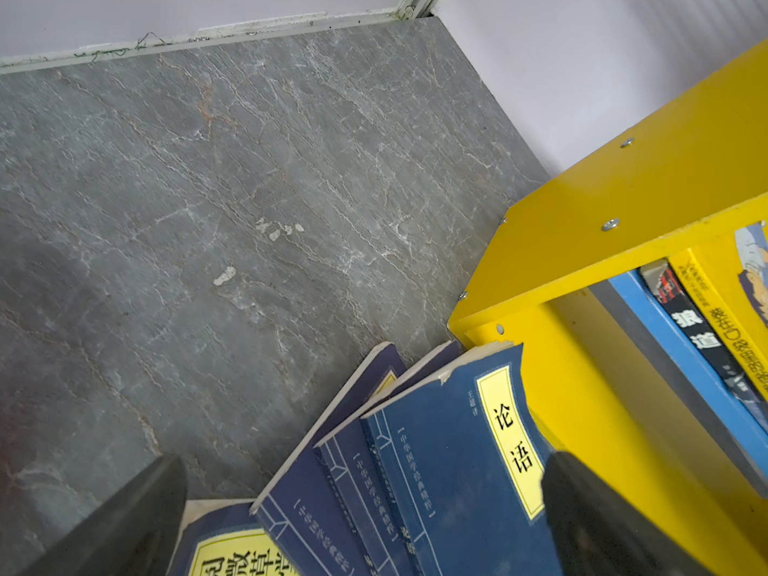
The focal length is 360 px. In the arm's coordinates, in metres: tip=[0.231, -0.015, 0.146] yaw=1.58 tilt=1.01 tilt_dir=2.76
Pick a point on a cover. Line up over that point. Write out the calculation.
Cover: at (341, 448)
Going straight down, the gripper lands at: (223, 466)
Offset right in the image ≈ 0.055 m
Offset up in the image ≈ 0.008 m
Image right, in the arm's axes = (cos(yaw), sin(yaw)) = (cos(1.58), sin(1.58)) = (-0.009, 1.000)
Image up, in the arm's axes = (-sin(yaw), cos(yaw)) = (-1.000, -0.009)
Move = offset right · image right + offset up · image up = 0.055 · (-0.009, 1.000) + 0.008 · (-1.000, -0.009) = (-0.008, 0.055) m
Target = tip + move = (0.231, -0.015) + (-0.008, 0.055) = (0.223, 0.040) m
Length of the move = √((-0.008)² + 0.055²) = 0.056 m
Lined up to begin with (within 0.02 m)? 0.056 ≥ 0.02, so no
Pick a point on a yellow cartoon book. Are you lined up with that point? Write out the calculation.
Yellow cartoon book: at (747, 278)
Going straight down, the gripper lands at: (223, 466)
Offset right in the image ≈ 0.263 m
Offset up in the image ≈ 0.096 m
Image right, in the arm's axes = (cos(yaw), sin(yaw)) = (cos(1.58), sin(1.58)) = (-0.009, 1.000)
Image up, in the arm's axes = (-sin(yaw), cos(yaw)) = (-1.000, -0.009)
Move = offset right · image right + offset up · image up = 0.263 · (-0.009, 1.000) + 0.096 · (-1.000, -0.009) = (-0.098, 0.262) m
Target = tip + move = (0.231, -0.015) + (-0.098, 0.262) = (0.133, 0.247) m
Length of the move = √((-0.098)² + 0.262²) = 0.280 m
Lined up (within 0.02 m)? 0.280 ≥ 0.02, so no
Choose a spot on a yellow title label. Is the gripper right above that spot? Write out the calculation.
Yellow title label: at (517, 448)
Going straight down, the gripper lands at: (223, 466)
Offset right in the image ≈ 0.189 m
Offset up in the image ≈ 0.007 m
Image right, in the arm's axes = (cos(yaw), sin(yaw)) = (cos(1.58), sin(1.58)) = (-0.009, 1.000)
Image up, in the arm's axes = (-sin(yaw), cos(yaw)) = (-1.000, -0.009)
Move = offset right · image right + offset up · image up = 0.189 · (-0.009, 1.000) + 0.007 · (-1.000, -0.009) = (-0.009, 0.189) m
Target = tip + move = (0.231, -0.015) + (-0.009, 0.189) = (0.222, 0.174) m
Length of the move = √((-0.009)² + 0.189²) = 0.189 m
Lined up (within 0.02 m)? 0.189 ≥ 0.02, so no
